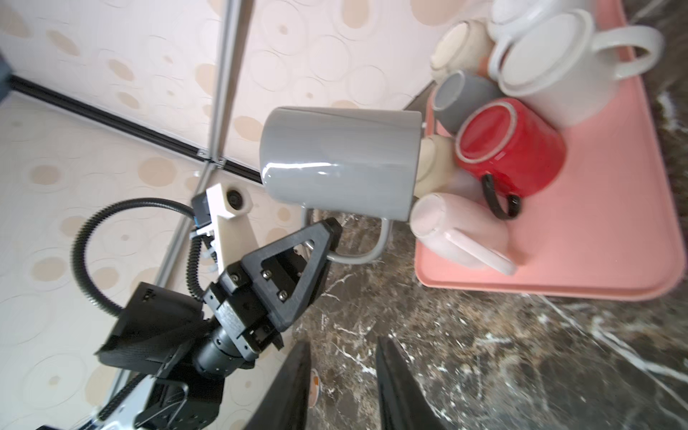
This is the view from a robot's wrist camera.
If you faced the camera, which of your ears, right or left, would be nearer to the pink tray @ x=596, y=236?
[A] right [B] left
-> [B]
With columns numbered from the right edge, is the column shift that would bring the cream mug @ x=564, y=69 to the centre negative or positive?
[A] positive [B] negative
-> [A]
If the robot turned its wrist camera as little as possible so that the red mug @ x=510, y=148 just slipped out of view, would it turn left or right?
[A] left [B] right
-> [A]
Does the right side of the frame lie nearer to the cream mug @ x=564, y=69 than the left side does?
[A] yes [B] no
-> [A]
